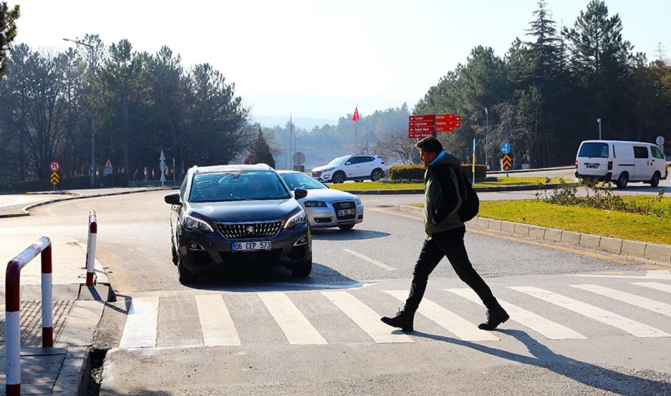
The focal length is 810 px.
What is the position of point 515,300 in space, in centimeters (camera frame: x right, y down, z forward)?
(203, 116, 915)

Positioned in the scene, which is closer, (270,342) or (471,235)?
(270,342)

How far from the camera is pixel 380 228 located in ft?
60.8

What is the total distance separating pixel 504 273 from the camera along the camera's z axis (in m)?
11.5

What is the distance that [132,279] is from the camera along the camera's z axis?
11305mm

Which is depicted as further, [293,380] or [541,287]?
[541,287]

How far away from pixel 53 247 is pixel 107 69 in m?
66.0

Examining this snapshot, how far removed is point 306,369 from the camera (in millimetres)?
6191

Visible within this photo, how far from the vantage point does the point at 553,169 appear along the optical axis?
199ft

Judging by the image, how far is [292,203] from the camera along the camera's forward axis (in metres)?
11.5

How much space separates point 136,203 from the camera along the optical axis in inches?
1299

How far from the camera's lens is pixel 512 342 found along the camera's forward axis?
7.04 metres

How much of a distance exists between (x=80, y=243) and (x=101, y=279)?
5.36 meters

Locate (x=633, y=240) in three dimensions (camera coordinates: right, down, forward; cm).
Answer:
(498, 72, 1352)

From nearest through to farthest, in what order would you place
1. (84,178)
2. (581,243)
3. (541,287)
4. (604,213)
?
1. (541,287)
2. (581,243)
3. (604,213)
4. (84,178)

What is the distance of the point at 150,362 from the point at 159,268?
20.3ft

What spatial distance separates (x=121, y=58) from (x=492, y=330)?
251 feet

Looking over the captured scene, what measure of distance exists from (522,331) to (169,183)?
6607 centimetres

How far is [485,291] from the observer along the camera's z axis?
7.54 m

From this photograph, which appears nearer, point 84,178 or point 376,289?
point 376,289

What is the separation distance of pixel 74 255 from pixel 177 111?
67.2 m

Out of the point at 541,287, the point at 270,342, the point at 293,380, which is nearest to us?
the point at 293,380

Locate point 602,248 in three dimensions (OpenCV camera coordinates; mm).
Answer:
(4627, 872, 14023)
